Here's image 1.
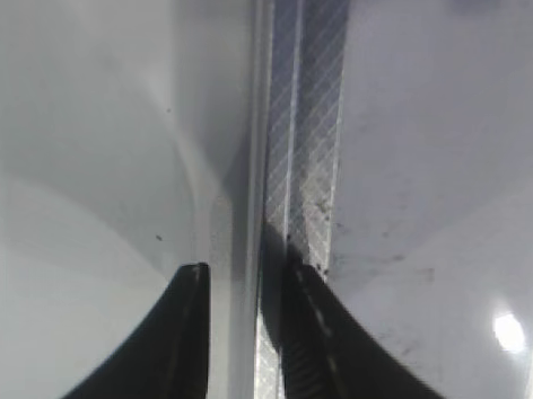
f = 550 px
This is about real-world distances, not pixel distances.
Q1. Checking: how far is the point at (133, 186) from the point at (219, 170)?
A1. 0.7 inches

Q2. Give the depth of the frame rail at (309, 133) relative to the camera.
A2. 4.4 inches

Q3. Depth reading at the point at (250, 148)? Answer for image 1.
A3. 4.6 inches

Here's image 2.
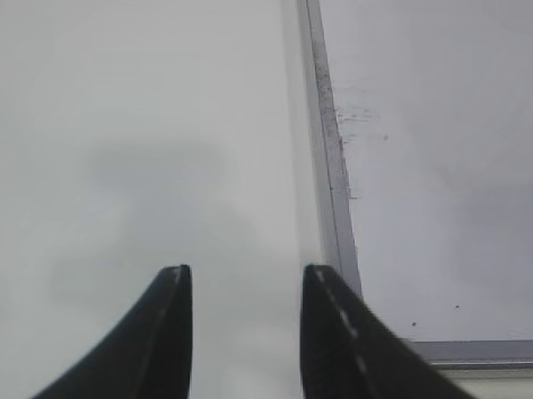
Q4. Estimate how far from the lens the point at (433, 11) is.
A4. 18.4 inches

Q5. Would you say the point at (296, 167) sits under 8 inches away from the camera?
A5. No

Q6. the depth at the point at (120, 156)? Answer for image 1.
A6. 4.5 inches

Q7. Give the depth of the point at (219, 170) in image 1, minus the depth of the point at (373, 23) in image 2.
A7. -13.4 inches

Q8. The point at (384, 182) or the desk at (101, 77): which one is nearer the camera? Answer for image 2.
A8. The point at (384, 182)

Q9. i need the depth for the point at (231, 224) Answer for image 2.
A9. 14.4 inches

